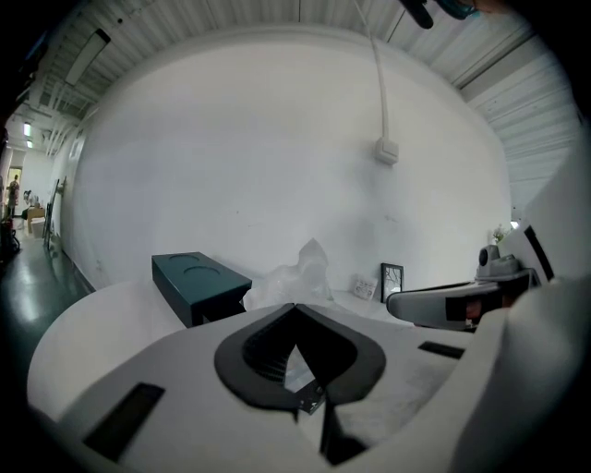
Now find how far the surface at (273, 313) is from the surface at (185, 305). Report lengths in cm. roughly 20 centimetres
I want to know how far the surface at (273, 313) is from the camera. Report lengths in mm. That's 88 millimetres.
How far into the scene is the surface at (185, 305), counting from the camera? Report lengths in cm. Looks like 18 centimetres.
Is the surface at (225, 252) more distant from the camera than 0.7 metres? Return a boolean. false
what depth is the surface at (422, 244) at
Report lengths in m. It's 0.51 metres away.
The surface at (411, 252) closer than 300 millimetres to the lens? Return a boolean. false
